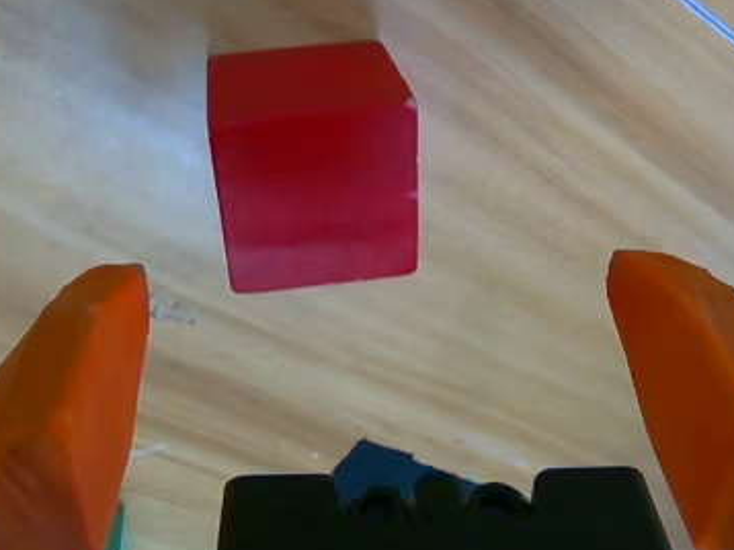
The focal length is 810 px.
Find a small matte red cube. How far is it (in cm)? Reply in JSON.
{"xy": [314, 124], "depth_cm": 15.2}
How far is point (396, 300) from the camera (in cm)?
22.7
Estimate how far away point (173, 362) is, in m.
0.23
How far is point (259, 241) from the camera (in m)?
0.16
